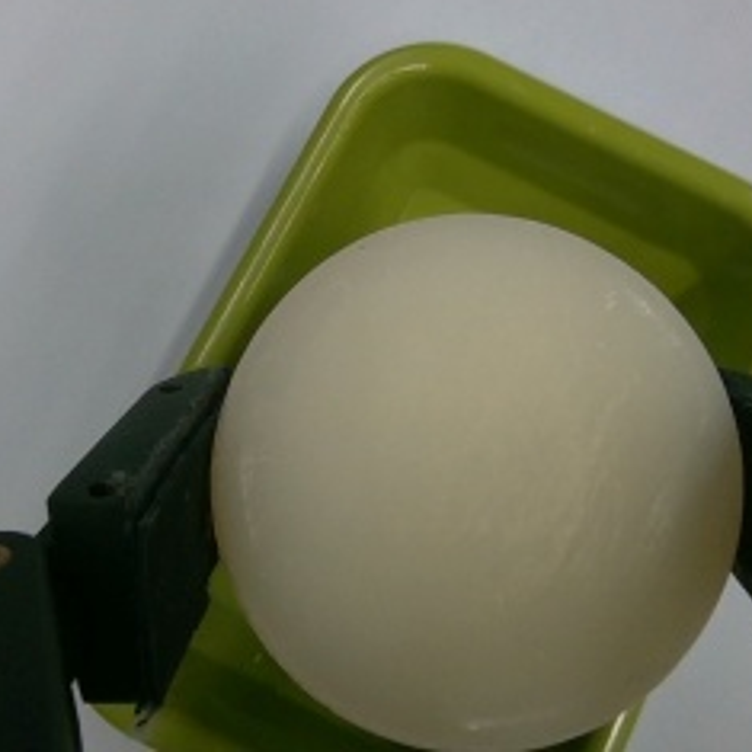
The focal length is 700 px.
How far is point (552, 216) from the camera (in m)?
0.149
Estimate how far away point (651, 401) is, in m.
0.079
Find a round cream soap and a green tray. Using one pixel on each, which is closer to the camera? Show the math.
Round cream soap: pixel (475, 484), depth ≈ 7.6 cm
Green tray: pixel (446, 136), depth ≈ 14.5 cm
Depths: 7.6 < 14.5
Closer: round cream soap
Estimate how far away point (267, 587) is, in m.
0.079
